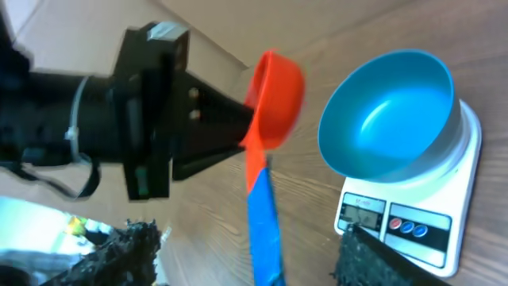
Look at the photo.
Prompt: Robot, how far are your fingertips from the red scoop seen at <274, 87> in m? A rough figure will do. Digits only.
Response: 0.08

